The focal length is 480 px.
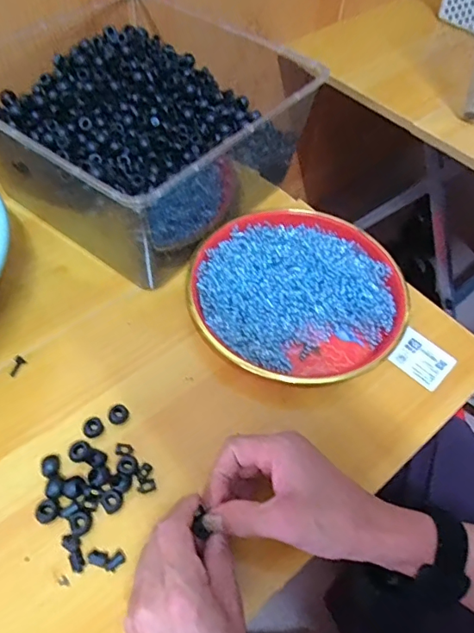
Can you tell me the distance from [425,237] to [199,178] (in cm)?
74.8

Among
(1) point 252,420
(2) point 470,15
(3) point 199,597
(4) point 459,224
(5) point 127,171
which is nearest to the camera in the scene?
(3) point 199,597

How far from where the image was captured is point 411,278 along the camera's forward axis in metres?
1.13

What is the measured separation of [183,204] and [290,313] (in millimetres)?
156

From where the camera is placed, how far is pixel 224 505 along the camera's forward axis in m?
0.33

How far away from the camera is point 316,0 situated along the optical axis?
73.8cm

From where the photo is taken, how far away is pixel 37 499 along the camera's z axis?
0.37 m

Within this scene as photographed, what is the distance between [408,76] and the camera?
0.76 m

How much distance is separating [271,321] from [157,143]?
251 mm

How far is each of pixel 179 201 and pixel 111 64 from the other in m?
0.18

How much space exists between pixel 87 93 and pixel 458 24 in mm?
635

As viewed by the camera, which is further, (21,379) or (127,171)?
(127,171)

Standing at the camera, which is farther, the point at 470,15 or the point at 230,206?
the point at 470,15

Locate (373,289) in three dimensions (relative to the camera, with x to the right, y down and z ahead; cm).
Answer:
(13.8, -2.7, 48.3)

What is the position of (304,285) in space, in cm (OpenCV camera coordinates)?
(6.7, -3.0, 47.5)

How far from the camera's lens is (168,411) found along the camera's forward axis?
0.43m

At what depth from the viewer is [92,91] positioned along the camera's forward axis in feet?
1.71

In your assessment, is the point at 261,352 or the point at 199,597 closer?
the point at 199,597

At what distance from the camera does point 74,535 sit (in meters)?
0.36

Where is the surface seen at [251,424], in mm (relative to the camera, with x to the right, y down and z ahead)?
(13, 96, 424)

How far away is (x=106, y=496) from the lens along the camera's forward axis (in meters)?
0.37

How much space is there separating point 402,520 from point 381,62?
0.73m

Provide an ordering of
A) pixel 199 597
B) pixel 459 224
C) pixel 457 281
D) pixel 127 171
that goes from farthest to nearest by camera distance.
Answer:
pixel 457 281 → pixel 459 224 → pixel 127 171 → pixel 199 597
